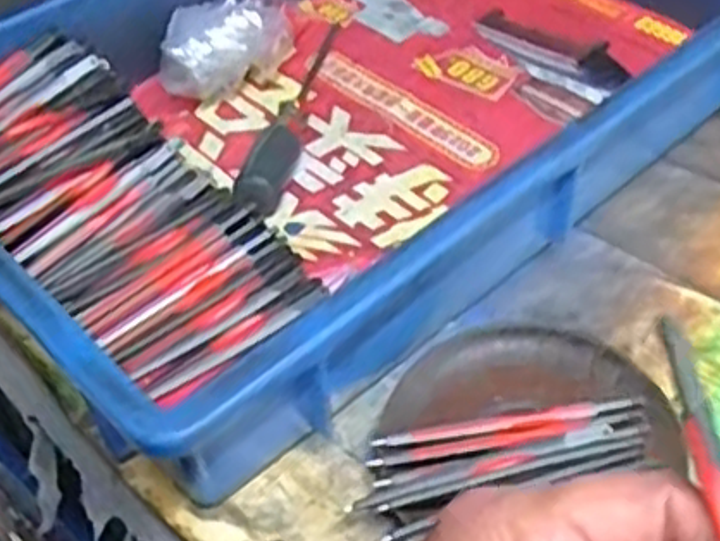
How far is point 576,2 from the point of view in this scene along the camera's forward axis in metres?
0.613

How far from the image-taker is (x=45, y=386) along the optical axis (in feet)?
1.447

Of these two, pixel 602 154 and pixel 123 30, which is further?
pixel 123 30

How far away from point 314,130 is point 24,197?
0.155m

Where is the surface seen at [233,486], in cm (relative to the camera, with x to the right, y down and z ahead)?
(-4.9, 8.4, 38.6)

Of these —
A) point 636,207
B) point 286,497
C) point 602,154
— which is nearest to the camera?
point 286,497

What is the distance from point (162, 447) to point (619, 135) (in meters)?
0.246

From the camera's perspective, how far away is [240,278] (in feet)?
1.486

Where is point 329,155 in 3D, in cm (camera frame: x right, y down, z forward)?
(-1.6, -6.1, 51.7)

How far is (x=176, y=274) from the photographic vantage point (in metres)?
0.449

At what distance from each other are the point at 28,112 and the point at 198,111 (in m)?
0.102

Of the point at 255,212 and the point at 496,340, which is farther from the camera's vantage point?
the point at 255,212

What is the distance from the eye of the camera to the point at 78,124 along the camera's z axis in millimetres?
479

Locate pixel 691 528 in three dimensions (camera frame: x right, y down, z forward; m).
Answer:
(0.072, 0.056, 0.214)

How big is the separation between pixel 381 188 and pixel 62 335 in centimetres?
18.7

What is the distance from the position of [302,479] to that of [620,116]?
0.206m

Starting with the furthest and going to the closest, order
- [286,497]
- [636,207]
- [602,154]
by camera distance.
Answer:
[636,207] > [602,154] > [286,497]

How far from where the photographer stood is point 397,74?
56.4 cm

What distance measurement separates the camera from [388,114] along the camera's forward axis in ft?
1.767

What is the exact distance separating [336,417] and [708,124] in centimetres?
26.9

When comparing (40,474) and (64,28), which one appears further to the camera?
(64,28)

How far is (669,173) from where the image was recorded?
0.501m

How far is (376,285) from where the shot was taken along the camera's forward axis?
35.9 centimetres
